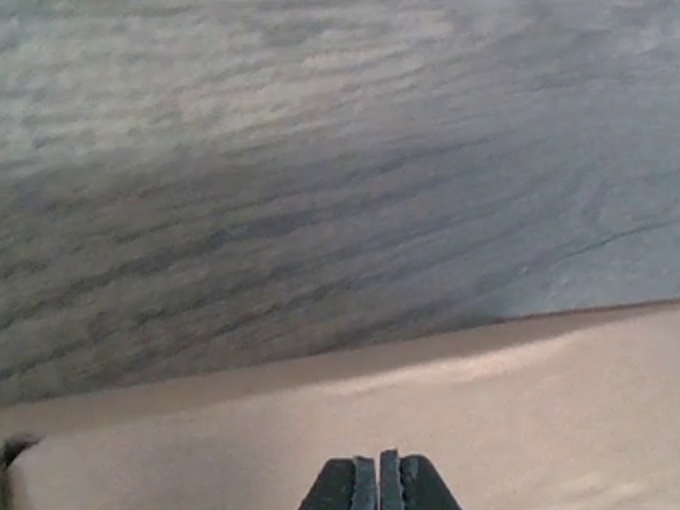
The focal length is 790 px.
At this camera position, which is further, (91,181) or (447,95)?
(447,95)

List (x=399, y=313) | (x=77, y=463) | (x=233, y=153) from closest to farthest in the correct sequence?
(x=77, y=463), (x=233, y=153), (x=399, y=313)

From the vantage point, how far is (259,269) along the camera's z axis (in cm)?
22.0

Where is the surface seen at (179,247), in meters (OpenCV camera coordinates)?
(-0.042, -0.002, 0.208)

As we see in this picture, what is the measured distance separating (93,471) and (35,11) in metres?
0.135

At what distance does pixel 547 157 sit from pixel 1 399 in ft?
0.662

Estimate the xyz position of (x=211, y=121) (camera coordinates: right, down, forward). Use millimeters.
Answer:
(-35, -37, 216)

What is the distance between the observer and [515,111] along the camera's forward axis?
0.934ft

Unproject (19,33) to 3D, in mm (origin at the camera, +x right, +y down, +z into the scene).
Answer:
(-78, -54, 190)

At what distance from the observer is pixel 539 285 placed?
282 mm

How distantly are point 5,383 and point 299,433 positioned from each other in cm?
9.7

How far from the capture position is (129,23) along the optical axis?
20.6 cm

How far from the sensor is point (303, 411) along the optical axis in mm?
117

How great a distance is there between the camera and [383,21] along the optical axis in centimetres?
25.4

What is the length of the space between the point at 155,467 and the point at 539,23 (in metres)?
0.248

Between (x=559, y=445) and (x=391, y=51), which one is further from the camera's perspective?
(x=391, y=51)

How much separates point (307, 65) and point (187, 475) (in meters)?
0.157

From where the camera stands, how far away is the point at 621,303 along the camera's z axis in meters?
0.307

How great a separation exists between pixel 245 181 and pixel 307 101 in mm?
34

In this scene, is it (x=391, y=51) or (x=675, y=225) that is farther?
(x=675, y=225)

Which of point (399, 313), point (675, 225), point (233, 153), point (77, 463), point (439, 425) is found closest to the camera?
point (77, 463)

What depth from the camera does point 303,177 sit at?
0.231 meters

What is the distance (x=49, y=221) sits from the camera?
190 millimetres
